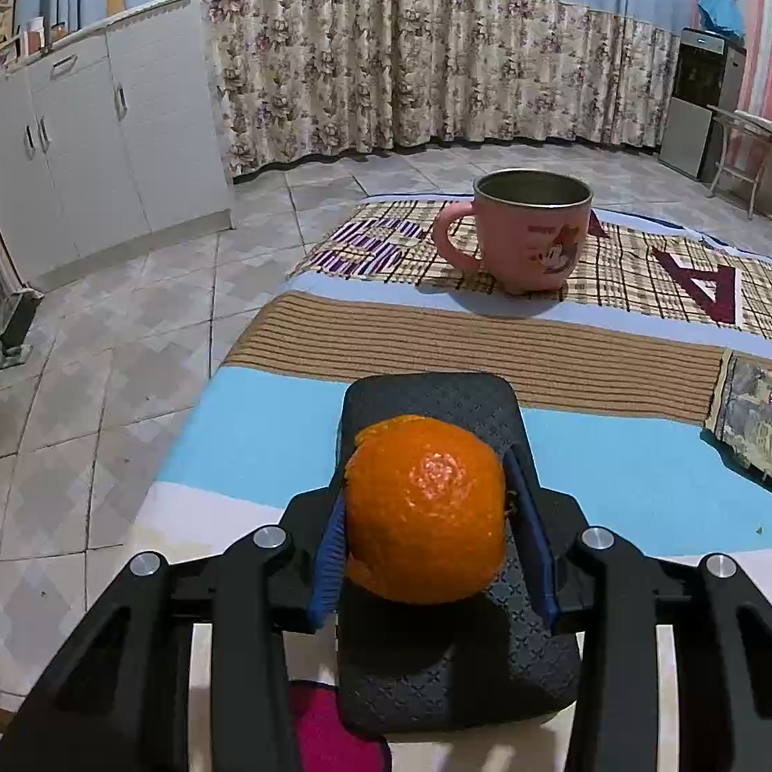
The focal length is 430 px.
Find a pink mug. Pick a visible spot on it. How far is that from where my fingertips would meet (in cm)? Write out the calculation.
Where the fingertips would meet: pixel (430, 464), depth ≈ 13.1 cm
Pink mug: pixel (529, 214), depth ≈ 23.9 cm
Forward = object depth - fingertip depth = 23.9 - 13.1 = 10.8 cm
Right of the fingertips ≈ 5.8 cm
Down from the fingertips ≈ -11.7 cm
Straight-line distance = √(forward² + right² + down²) = √(10.8² + 5.8² + (-11.7)²) = 16.9 cm
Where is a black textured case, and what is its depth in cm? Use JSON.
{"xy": [479, 660], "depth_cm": 11.1}
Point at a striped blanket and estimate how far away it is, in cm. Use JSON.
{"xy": [610, 364], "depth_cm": 23.8}
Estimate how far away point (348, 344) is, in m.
0.244
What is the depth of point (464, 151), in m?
2.183
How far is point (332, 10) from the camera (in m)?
1.478
